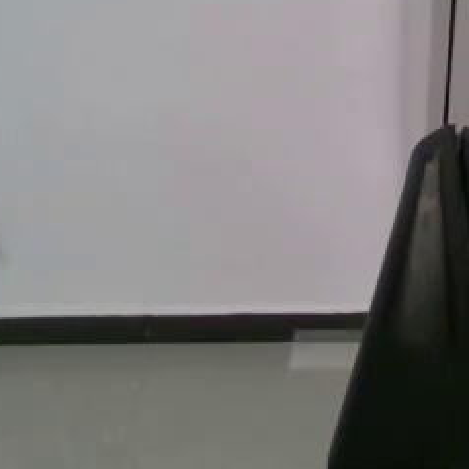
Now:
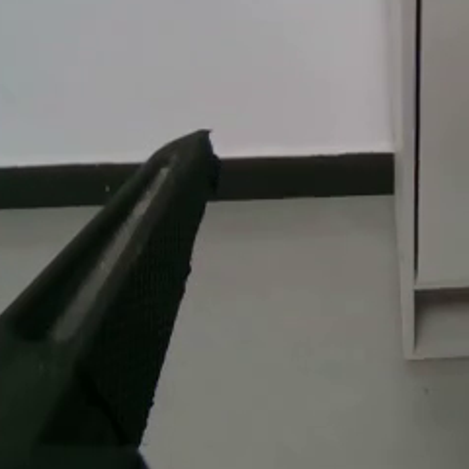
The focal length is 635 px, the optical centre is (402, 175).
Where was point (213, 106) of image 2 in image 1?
[247, 278]
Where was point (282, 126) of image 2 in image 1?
[305, 292]
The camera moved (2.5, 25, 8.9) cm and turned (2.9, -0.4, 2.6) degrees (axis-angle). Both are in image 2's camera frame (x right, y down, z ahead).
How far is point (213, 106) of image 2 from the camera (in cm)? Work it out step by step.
Same point in image 1: (247, 278)
Lens distortion: small
Without the rotation = (247, 278) rotated by (-2.9, 0.4, -2.6) degrees = (256, 318)
Disparity in y = 318 - 106 = 212 px
Pixels from centre = 318 - 175 = 143 px
Depth = (focal length × move down - pixels from centre × move ahead) / disparity = (635 × 25 - 143 × 8.9) / 212 = (15875 - 1272.7) / 212 = 14602.3 / 212 = 68.9 cm
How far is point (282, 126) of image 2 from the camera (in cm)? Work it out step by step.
Same point in image 1: (305, 292)
Lens distortion: small
Without the rotation = (305, 292) rotated by (-2.9, 0.4, -2.6) degrees = (315, 330)
Disparity in y = 330 - 126 = 204 px
Pixels from centre = 330 - 175 = 155 px
Depth = (focal length × move down - pixels from centre × move ahead) / disparity = (635 × 25 - 155 × 8.9) / 204 = (15875 - 1379.5) / 204 = 14495.5 / 204 = 71.1 cm
